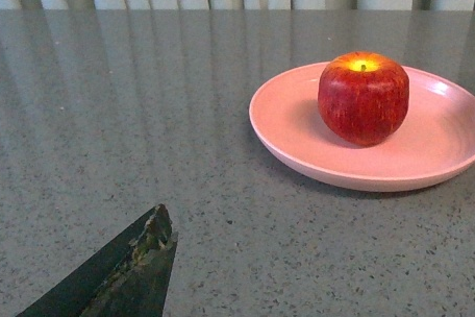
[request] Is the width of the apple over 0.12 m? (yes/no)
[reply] no
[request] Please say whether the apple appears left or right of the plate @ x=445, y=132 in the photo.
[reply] left
